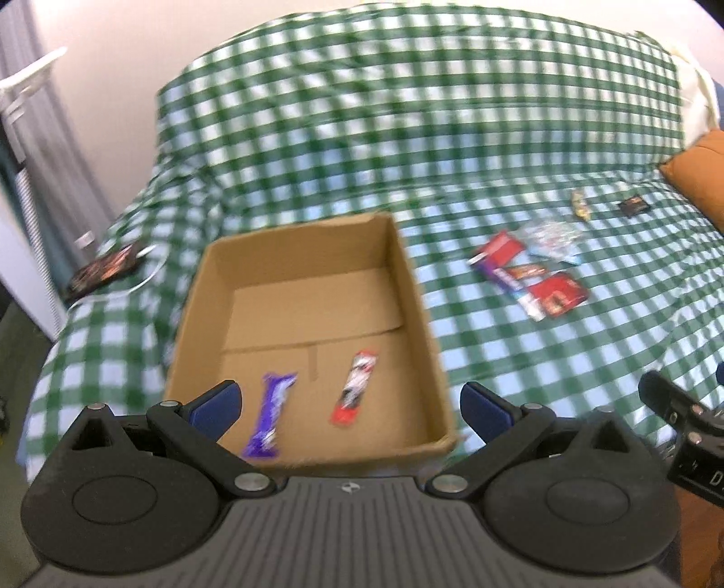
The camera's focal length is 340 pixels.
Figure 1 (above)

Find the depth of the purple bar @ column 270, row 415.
about 36.5cm

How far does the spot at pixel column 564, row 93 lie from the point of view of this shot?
about 57.1cm

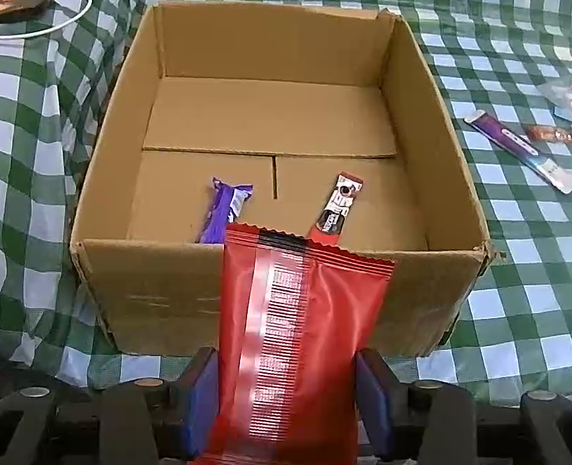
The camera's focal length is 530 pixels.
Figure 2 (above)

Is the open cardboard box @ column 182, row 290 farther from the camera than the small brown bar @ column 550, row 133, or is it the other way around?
the small brown bar

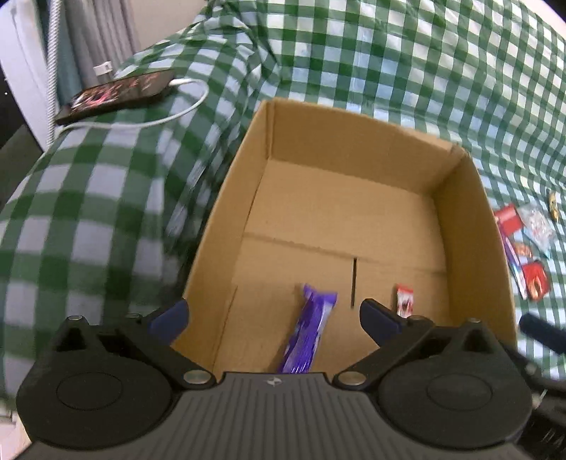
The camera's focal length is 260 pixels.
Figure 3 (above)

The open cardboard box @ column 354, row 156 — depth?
about 33.8cm

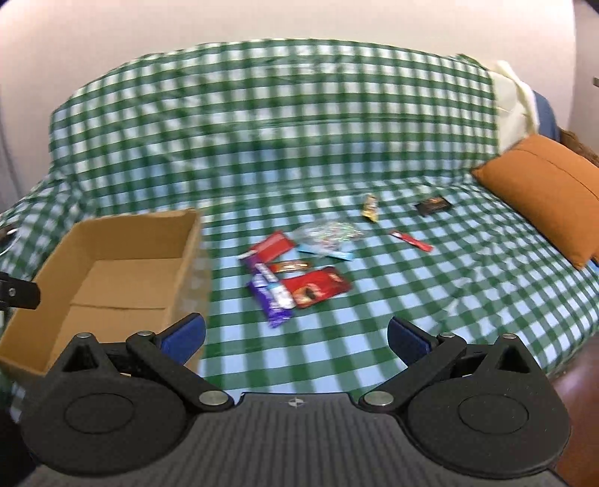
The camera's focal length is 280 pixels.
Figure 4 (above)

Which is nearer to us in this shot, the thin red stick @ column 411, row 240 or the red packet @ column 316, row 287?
the red packet

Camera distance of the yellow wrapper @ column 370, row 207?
about 67.5cm

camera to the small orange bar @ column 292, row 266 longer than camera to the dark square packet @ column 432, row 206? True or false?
false

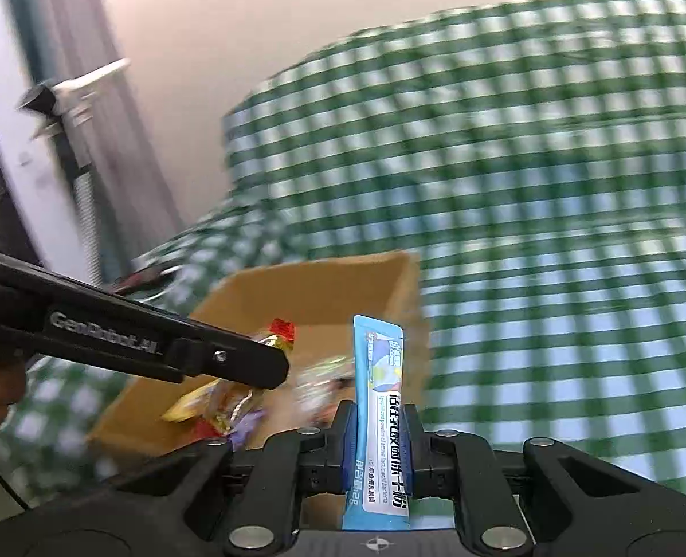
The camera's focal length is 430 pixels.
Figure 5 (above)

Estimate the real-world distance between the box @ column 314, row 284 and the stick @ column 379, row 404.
about 47.9cm

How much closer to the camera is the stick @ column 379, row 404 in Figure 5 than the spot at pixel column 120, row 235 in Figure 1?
37.5cm

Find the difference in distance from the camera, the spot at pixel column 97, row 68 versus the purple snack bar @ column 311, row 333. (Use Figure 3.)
about 22.2cm

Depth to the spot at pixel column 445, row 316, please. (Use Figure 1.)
about 49.9cm

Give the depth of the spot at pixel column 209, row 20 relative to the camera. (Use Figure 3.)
about 38.0cm

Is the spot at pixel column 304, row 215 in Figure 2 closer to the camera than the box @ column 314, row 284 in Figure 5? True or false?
true

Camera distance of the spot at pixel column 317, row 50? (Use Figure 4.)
about 61.0cm

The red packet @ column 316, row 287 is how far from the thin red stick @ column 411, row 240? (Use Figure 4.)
about 26.1cm

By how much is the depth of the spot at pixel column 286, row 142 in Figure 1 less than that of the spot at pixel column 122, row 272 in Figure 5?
38.7cm

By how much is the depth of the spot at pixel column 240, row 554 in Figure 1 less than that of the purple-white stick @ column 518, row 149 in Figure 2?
55.5cm

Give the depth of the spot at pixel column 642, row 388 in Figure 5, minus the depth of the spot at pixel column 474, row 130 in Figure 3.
-10.1cm

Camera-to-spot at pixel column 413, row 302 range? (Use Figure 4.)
about 45.0cm

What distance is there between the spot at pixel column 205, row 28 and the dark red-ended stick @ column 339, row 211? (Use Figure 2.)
about 26.5cm

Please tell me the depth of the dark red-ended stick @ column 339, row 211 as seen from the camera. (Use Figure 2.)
about 47.2cm

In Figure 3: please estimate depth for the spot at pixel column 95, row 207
about 18.2cm

